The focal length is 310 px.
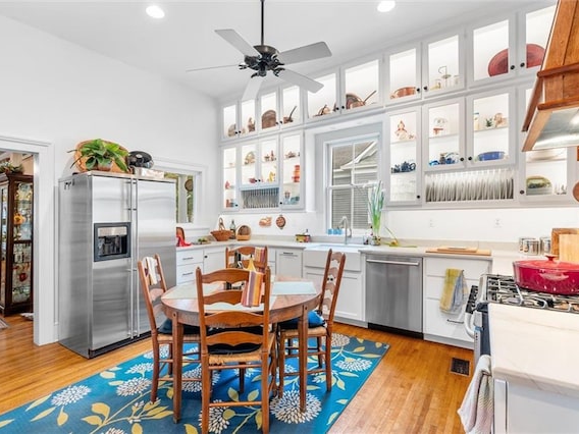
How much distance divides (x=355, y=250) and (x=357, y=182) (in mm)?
1148

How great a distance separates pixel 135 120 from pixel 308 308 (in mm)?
3574

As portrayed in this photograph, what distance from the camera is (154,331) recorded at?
7.09 ft

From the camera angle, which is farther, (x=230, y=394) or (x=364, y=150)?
(x=364, y=150)

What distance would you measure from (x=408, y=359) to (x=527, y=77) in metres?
2.85

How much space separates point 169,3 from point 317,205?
2.96 metres

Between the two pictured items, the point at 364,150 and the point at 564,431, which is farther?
the point at 364,150

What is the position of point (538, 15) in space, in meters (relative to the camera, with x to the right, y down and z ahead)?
(2.34, -1.90, 2.96)

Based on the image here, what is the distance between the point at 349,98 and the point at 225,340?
11.0ft

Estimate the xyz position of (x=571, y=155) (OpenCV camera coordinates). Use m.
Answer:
(2.48, -0.54, 2.78)

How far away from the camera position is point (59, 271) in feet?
11.0

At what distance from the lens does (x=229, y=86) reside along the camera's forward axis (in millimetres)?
4786

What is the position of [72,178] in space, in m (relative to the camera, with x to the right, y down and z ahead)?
(-2.24, -0.40, 3.15)

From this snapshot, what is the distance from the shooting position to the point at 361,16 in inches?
124

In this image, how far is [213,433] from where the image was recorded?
73.6 inches

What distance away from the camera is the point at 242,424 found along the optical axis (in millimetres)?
1959

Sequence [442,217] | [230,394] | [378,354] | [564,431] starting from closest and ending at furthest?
[564,431], [230,394], [378,354], [442,217]

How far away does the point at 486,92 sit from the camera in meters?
3.15

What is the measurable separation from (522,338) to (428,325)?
2543 mm

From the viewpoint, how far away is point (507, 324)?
1.04m

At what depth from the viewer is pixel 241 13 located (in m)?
3.04

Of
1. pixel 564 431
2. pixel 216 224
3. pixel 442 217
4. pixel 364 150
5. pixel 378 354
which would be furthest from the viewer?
pixel 216 224

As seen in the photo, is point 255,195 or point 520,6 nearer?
point 520,6
